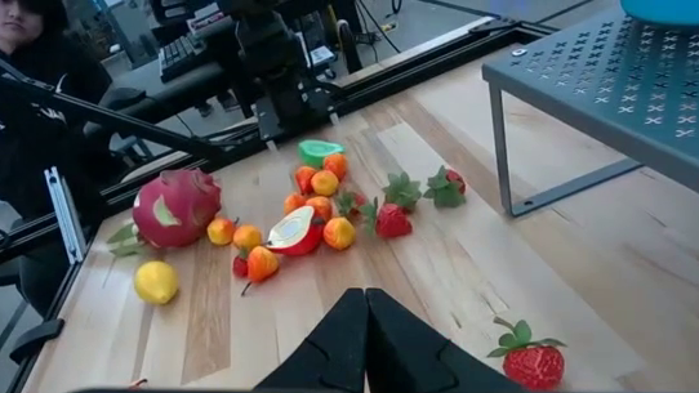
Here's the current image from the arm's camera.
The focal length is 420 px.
Question: Direction check: does moving the yellow fruit at (323,181) to the strawberry at (533,362) mean going left or right in the image?
Answer: Right.

Question: In the wrist camera's frame, what's the left/right, up/down and forward/back translation from the lemon at (157,278) to the yellow fruit at (323,181)?
Answer: Right: 16.9 centimetres, up: 10.7 centimetres, forward: 5.3 centimetres.

Question: In this photo, would you say the strawberry at (533,362) is down or up from the yellow fruit at (323,181)?
Answer: Down.

Question: Is the strawberry at (533,362) at a larger or smaller distance from the camera than the lemon? Say farther or closer.
Answer: Closer.

Question: if the fingers only open to 9.3 centimetres, is the lemon narrow enough for them?
Answer: Yes.

